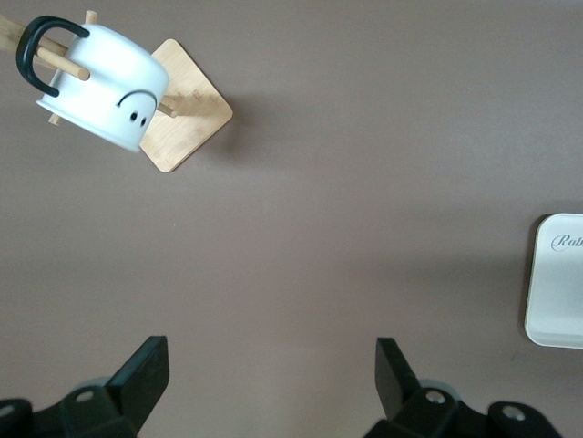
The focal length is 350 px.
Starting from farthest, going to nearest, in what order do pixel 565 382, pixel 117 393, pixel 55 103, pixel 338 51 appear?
pixel 565 382, pixel 338 51, pixel 55 103, pixel 117 393

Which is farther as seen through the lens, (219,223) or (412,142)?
(219,223)

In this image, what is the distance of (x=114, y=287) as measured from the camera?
2.111 ft

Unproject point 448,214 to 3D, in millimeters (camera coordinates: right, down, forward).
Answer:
(252, -13, 575)

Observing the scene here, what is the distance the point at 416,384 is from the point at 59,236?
27.73 inches

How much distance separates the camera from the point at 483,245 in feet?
1.892

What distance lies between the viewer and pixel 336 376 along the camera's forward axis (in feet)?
2.063

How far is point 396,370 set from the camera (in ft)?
0.401

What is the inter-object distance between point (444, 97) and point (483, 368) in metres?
0.460

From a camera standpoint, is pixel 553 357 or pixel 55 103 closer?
pixel 55 103

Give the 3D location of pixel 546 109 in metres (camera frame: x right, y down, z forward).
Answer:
(0.389, -0.176, 0.541)

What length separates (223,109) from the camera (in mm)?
577

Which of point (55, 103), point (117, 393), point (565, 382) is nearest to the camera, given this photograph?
point (117, 393)

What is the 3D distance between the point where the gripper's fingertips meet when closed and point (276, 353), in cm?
50.0

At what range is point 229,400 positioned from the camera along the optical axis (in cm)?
65.3

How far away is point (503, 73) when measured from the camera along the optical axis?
1.769 ft

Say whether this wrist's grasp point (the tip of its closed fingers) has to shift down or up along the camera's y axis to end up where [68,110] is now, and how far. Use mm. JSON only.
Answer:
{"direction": "up", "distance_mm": 159}

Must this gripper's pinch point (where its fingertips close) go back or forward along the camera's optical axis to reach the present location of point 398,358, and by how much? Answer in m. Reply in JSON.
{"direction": "back", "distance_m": 0.034}

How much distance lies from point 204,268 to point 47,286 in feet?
1.007

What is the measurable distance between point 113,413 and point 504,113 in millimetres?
628

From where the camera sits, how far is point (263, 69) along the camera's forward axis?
570mm

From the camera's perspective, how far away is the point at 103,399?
107mm

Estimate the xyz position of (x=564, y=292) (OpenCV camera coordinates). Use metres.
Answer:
(0.442, 0.114, 0.573)

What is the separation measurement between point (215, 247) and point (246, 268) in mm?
65

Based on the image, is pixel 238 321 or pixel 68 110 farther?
pixel 238 321

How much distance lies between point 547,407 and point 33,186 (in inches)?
38.72

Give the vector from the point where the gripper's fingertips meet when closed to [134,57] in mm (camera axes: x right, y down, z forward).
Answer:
(-133, -210, 150)
